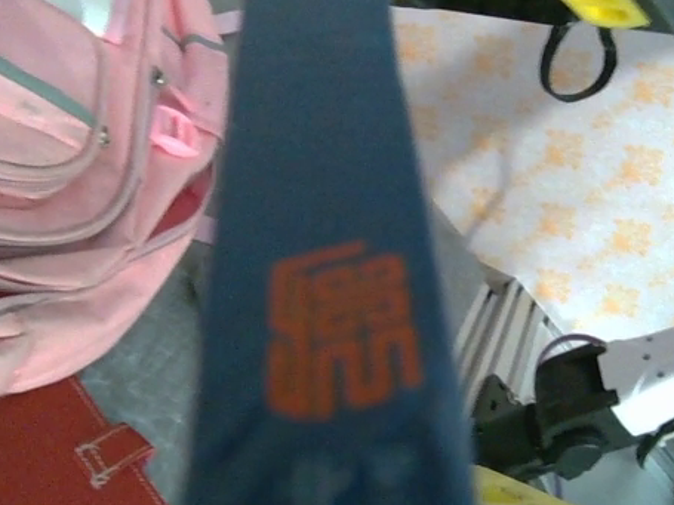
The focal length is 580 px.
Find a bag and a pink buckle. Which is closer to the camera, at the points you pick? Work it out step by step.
Bag: at (92, 65), depth: about 32.6 cm
Pink buckle: at (174, 134), depth: about 38.5 cm
Comparison: 32.6 < 38.5
Closer: bag
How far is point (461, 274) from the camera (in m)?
0.707
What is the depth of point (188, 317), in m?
0.387
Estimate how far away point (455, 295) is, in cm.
67.0
